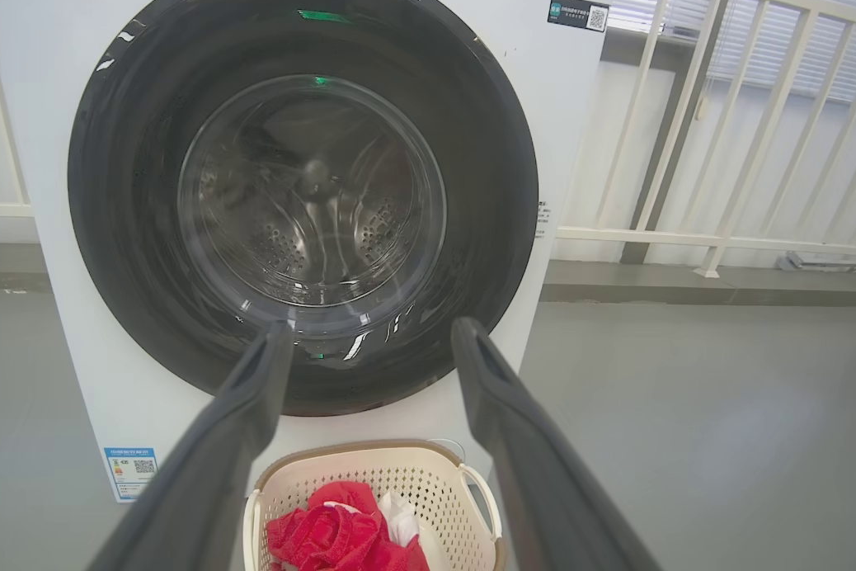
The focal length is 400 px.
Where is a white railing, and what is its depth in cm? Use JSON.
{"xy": [721, 239], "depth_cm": 159.0}
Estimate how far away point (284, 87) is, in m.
0.395
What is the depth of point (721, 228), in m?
1.589
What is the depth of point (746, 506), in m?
0.695
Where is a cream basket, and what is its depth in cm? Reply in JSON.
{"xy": [413, 469], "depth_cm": 61.3}
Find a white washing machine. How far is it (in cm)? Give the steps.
Location: (299, 134)
Edges: (40, 238), (552, 238)
Span in pixels = 552 − 40 = 512 px
Actual span ≈ 59.2 cm
Distance = focal length × actual span / span in pixels = 400 × 59.2 / 512 = 46.2 cm
